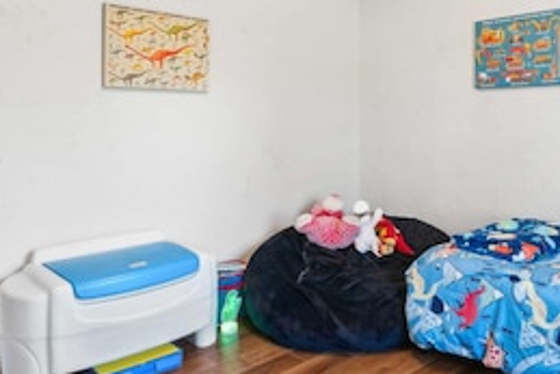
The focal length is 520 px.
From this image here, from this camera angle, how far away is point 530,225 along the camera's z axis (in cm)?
263

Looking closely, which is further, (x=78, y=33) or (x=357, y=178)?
(x=357, y=178)

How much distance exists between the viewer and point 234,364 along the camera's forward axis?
257cm

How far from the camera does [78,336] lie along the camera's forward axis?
2.29 m

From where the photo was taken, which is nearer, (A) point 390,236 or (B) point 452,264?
(B) point 452,264

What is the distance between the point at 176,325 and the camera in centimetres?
255

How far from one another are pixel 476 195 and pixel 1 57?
2.60 meters

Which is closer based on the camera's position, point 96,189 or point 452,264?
point 452,264

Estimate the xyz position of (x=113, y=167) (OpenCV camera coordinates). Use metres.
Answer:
(-0.81, -0.10, 2.87)

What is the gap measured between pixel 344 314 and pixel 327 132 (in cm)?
153

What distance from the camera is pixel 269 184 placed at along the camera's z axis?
3462 millimetres

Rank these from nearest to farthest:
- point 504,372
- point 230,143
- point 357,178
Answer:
point 504,372
point 230,143
point 357,178

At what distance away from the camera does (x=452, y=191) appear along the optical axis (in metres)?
3.27

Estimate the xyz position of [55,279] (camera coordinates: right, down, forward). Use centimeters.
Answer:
(-89, 38, 235)

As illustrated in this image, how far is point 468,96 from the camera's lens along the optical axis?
3140mm

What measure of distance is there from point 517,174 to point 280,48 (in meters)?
1.70

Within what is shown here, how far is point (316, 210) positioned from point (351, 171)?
0.75 metres

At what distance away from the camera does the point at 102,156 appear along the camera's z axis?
2.84 meters

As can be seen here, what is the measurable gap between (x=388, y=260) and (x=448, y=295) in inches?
21.7

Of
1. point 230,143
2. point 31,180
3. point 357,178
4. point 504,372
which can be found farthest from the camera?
point 357,178

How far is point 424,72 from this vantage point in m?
3.40

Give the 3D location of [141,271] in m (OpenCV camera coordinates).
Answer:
(-0.57, 0.37, 2.44)

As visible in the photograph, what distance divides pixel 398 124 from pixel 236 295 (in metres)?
1.62
